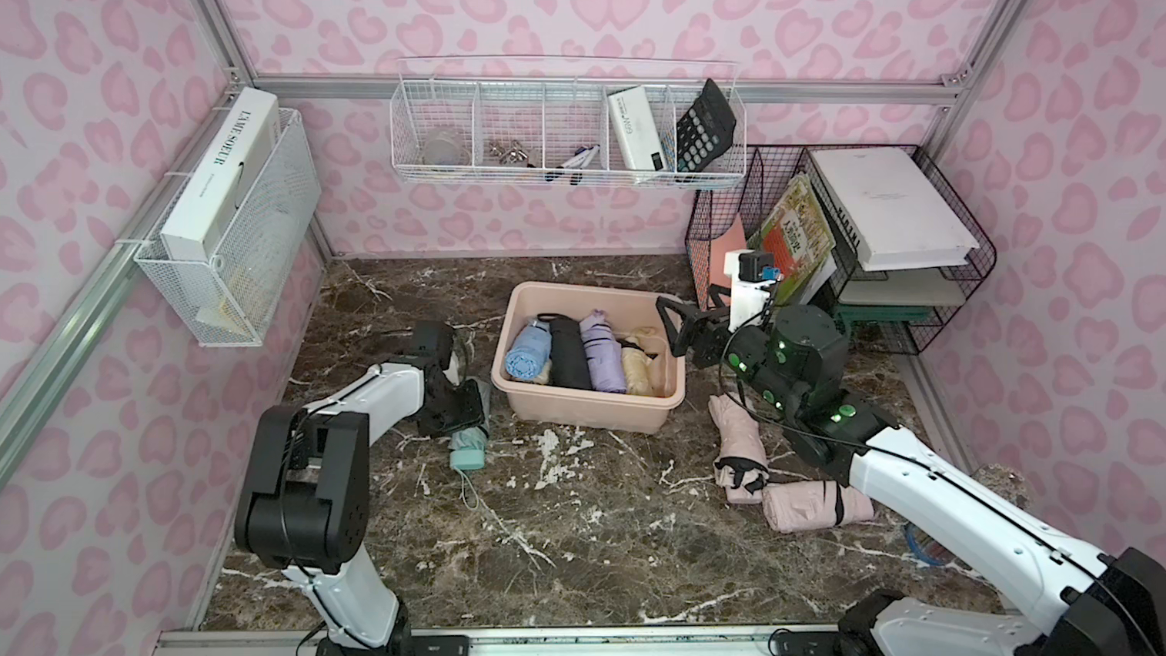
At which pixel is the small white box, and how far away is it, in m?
(635, 128), 0.931 m
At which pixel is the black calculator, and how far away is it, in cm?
(700, 134), 93.9 cm
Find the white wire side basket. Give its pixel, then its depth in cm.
(225, 267), 70.9 cm
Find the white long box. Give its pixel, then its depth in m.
(208, 204), 0.687 m
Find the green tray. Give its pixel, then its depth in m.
(844, 313), 0.993 m
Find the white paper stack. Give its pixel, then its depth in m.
(890, 212), 0.953 m
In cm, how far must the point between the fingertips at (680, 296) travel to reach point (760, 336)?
12.9
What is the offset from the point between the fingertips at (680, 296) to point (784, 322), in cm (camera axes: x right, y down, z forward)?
7.0, 2.7, -17.9
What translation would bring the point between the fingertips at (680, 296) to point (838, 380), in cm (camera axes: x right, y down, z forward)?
13.2, 8.8, -16.3
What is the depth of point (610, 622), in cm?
78.7
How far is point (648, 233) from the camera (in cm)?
123.2
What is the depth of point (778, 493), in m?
0.850
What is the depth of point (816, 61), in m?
0.959
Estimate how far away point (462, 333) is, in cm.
110.5
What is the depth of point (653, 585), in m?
0.817
